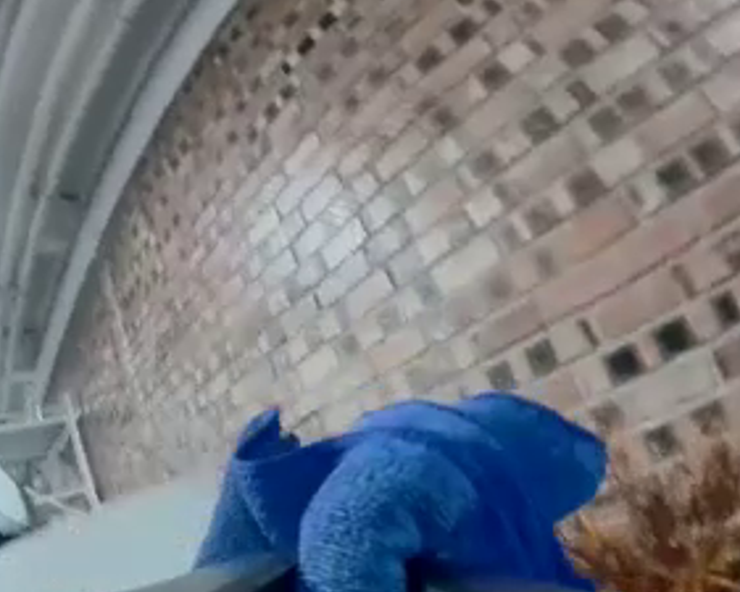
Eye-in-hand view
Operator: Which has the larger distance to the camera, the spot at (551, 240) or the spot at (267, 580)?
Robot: the spot at (551, 240)
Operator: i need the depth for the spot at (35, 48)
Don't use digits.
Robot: one hundred sixteen centimetres
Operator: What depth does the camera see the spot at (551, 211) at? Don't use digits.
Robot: fifty-seven centimetres
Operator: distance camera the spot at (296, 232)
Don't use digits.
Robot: eighty-seven centimetres
